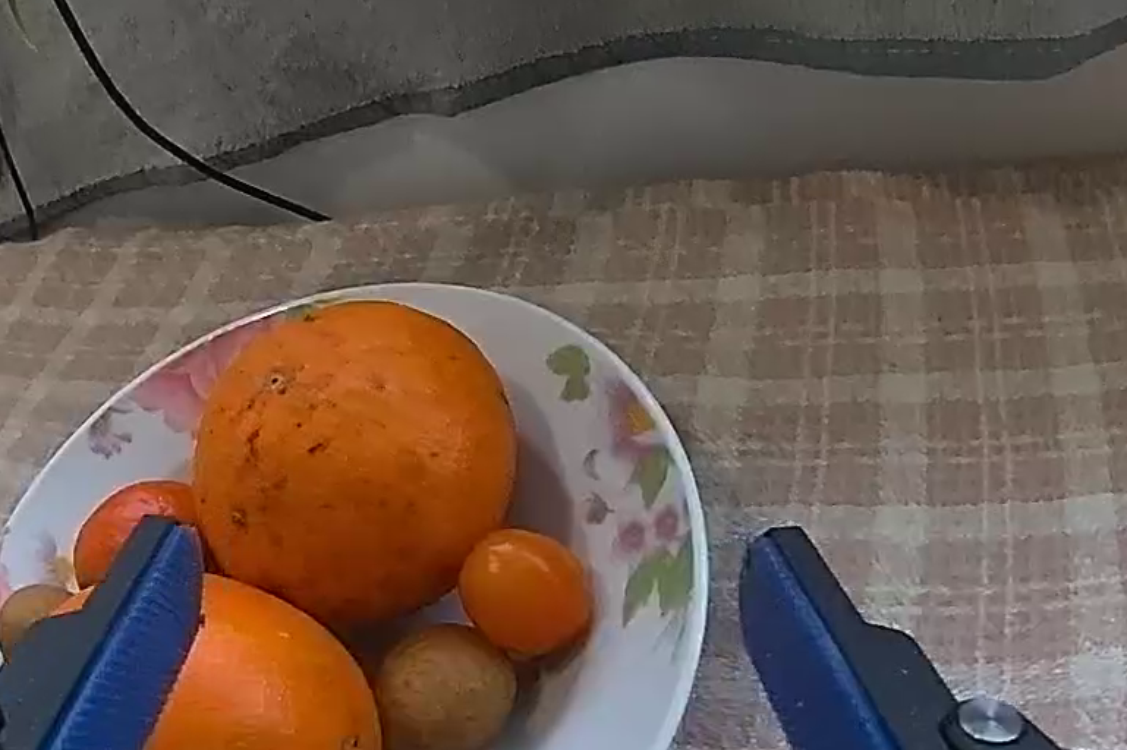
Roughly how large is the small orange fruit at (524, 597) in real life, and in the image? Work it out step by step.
Real span ~ 2.3 cm
Opposite edges: (487, 638), (568, 549)
Apparent span = sqrt((568 - 487)**2 + (638 - 549)**2) = 120 px
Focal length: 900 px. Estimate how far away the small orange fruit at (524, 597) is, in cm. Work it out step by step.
Depth = focal length * real span / apparent span = 900 * 2.3 / 120 = 17.2 cm
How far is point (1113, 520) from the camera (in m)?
0.160
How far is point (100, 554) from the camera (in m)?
0.188
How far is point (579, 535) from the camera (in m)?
0.186
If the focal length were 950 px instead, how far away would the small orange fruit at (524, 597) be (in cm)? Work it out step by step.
Depth = focal length * real span / apparent span = 950 * 2.3 / 120 = 18.2 cm
